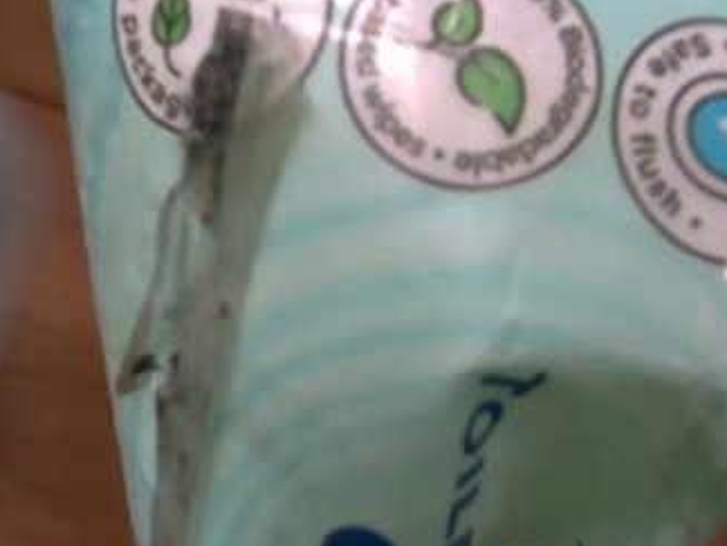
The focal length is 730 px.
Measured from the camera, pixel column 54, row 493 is 20 in away.
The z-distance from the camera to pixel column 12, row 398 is 20 in.
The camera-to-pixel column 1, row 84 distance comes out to 25 in.
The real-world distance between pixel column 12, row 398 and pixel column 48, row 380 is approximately 1 in.
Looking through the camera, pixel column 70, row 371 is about 21 in away.
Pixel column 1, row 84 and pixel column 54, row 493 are 14 in apart.
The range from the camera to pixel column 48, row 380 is 21 in.
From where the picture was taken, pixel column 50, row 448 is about 20 in away.
